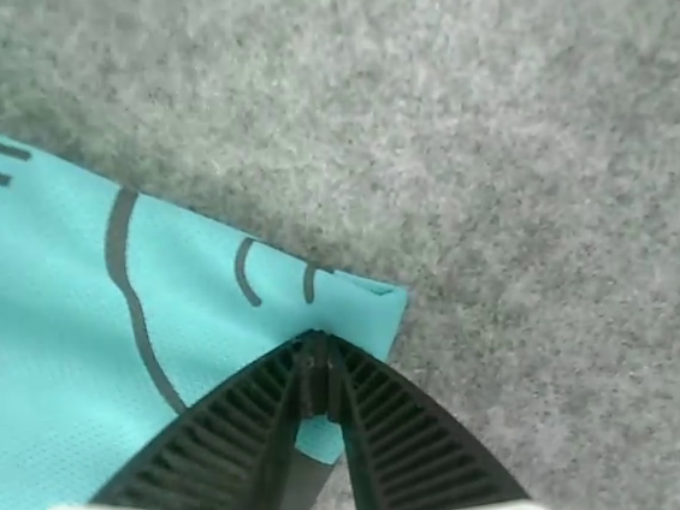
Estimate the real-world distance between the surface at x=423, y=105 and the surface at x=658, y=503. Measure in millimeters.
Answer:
114 millimeters
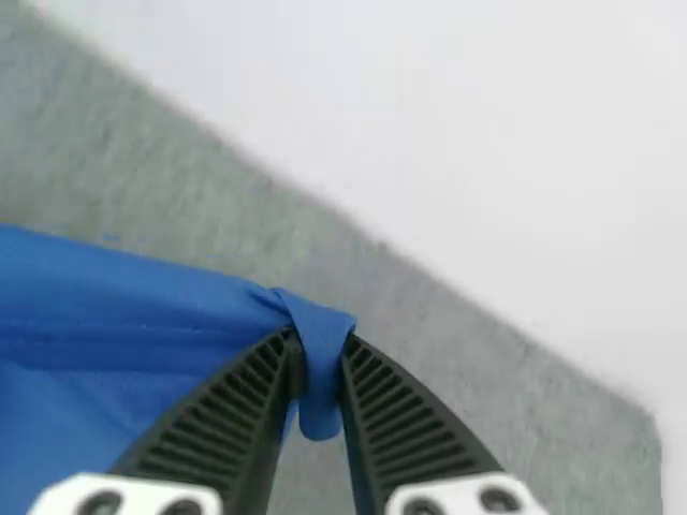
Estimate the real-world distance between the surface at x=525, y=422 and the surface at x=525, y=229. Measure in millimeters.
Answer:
166 millimeters
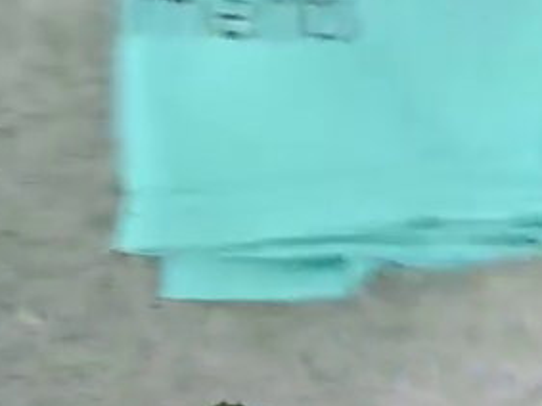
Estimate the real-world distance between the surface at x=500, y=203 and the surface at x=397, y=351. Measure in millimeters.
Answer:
63 millimeters
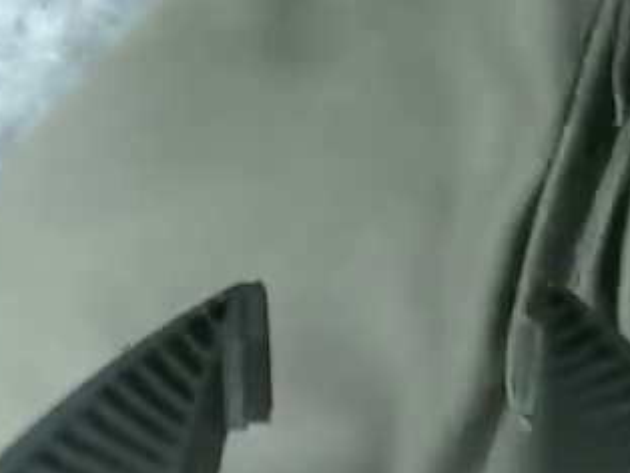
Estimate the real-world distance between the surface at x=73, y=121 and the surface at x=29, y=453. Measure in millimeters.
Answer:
90 millimeters
